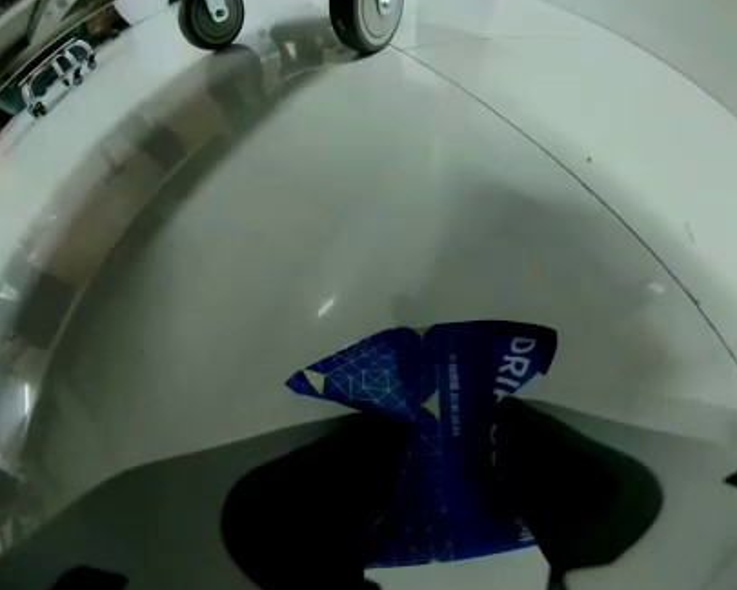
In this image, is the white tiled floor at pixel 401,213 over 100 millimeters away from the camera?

yes

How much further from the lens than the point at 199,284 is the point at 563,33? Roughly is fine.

149 millimeters

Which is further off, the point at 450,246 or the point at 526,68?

the point at 526,68

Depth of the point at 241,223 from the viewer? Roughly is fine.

169 millimeters

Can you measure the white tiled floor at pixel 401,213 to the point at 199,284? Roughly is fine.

125 millimeters

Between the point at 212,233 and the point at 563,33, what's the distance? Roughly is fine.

664 millimeters

